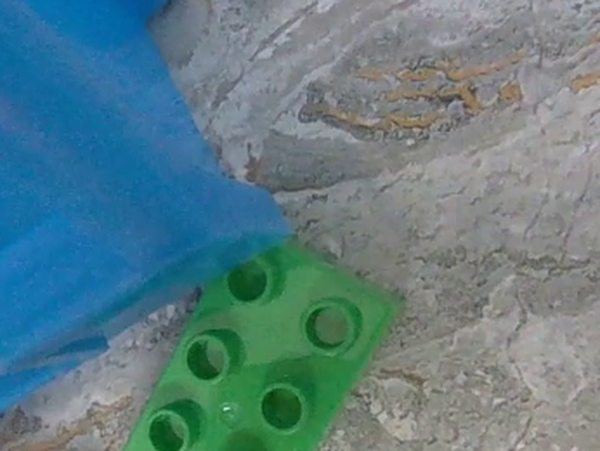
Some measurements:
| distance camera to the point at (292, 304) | 11.7 cm. |
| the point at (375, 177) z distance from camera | 13.5 cm. |
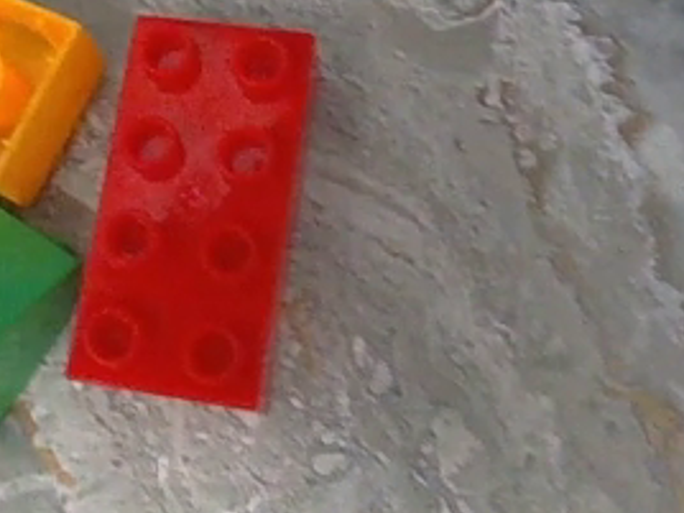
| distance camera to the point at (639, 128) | 18.3 cm. |
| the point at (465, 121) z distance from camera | 18.4 cm. |
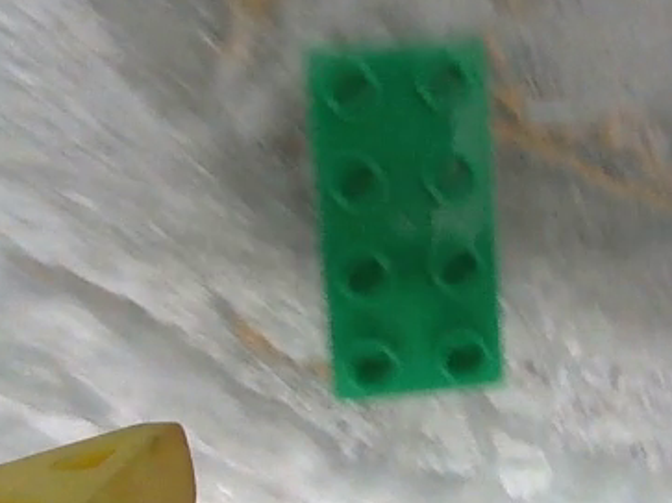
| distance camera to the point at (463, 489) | 15.6 cm. |
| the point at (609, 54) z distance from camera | 13.9 cm. |
